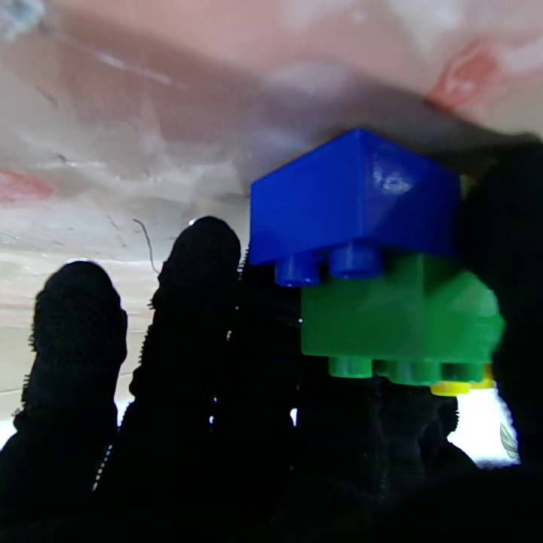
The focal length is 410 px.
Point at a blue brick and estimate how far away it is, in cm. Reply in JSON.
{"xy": [358, 202], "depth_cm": 6.7}
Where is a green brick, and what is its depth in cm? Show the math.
Pixel: (412, 319)
Endpoints: (402, 256), (402, 383)
Size in pixels = 383 - 256 = 127 px
True size ≈ 2.4 cm
Depth = focal length · true size / size in pixels = 410 · 2.4 / 127 = 7.7 cm
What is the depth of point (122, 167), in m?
0.09
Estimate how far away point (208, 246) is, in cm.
9.9
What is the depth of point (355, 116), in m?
0.07
